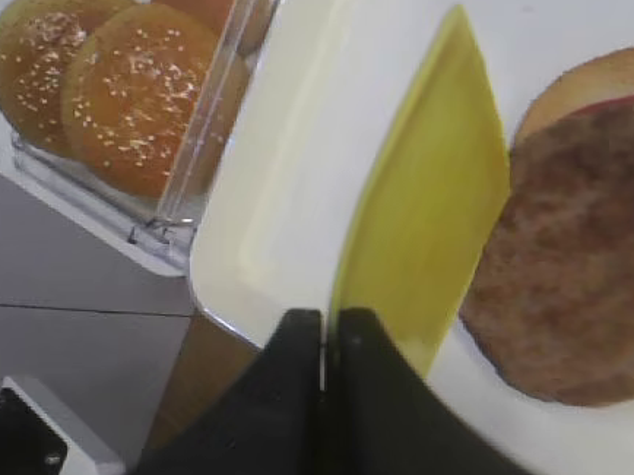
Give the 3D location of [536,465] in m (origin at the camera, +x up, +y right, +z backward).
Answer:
(-0.080, 0.077, -0.253)

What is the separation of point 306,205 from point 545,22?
12.9 centimetres

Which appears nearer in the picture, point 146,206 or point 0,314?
point 146,206

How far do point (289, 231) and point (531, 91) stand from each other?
125 millimetres

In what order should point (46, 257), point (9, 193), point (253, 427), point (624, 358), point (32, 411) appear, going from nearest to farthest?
point (253, 427)
point (624, 358)
point (32, 411)
point (9, 193)
point (46, 257)

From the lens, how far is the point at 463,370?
27.4 cm

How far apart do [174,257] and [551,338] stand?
192 mm

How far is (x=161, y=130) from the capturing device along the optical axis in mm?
330

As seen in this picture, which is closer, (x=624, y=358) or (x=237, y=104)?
(x=624, y=358)

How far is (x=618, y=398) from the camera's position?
20.8 centimetres

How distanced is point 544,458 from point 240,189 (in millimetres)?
175

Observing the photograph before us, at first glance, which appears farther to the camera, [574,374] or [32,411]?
[32,411]

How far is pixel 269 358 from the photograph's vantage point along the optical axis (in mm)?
98

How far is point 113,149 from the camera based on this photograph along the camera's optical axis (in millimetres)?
336

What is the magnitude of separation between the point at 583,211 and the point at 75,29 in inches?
10.48

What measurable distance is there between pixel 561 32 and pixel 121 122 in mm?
196

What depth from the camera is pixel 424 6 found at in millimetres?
307

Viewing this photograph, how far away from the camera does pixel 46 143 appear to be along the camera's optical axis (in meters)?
0.38

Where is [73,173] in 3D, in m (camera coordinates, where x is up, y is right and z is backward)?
(0.034, -0.127, -0.375)

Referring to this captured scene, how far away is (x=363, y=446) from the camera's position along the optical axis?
0.249ft

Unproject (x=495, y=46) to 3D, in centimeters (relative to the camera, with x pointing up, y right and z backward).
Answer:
(7.7, 7.2, -28.5)

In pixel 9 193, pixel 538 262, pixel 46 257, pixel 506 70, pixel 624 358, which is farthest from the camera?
pixel 46 257

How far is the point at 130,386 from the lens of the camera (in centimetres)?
146.0
